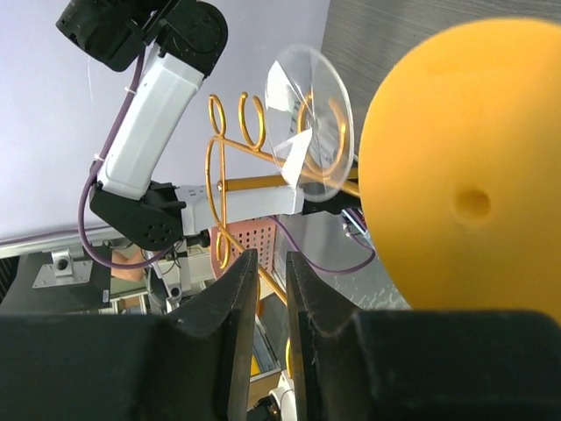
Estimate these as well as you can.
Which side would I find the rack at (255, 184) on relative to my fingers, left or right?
left

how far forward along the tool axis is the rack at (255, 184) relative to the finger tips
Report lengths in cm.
13.0 cm

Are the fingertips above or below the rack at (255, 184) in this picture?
below

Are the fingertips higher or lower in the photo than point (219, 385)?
higher

